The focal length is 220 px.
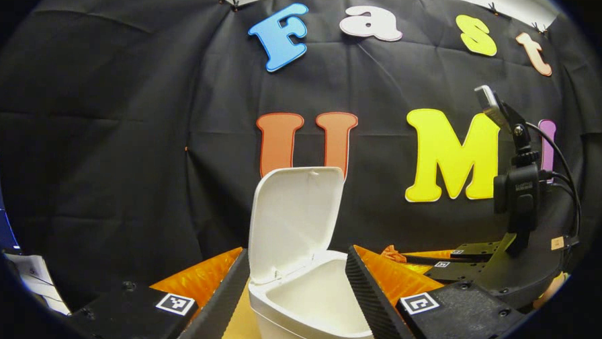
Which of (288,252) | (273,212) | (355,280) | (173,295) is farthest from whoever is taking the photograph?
(288,252)

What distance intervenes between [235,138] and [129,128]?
1.193ft

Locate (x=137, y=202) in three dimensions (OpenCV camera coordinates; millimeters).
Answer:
(-508, 120, 519)

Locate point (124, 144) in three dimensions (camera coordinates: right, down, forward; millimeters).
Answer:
(-539, -80, 488)

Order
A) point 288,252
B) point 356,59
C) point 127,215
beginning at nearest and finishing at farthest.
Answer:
1. point 288,252
2. point 127,215
3. point 356,59

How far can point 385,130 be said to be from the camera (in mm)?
584

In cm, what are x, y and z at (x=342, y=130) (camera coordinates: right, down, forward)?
(12.4, -12.9, 61.5)

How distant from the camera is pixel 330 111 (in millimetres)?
633

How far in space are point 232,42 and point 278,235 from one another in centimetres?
86.2

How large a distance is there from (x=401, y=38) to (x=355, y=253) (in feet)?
2.646

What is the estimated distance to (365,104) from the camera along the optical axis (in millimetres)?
607

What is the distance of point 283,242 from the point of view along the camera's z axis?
0.965ft

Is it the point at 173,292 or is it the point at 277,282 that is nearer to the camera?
the point at 173,292

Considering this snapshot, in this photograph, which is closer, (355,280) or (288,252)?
(355,280)

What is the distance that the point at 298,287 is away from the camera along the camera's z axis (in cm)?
32.0

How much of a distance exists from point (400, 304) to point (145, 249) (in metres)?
0.742

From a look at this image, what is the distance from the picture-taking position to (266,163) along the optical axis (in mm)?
645

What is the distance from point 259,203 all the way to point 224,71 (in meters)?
0.704

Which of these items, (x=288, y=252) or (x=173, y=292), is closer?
(x=173, y=292)

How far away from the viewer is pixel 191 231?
653 millimetres

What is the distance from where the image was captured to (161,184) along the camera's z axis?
23.31 inches

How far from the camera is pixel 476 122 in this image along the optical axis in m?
0.494

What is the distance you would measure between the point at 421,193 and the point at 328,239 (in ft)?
1.096
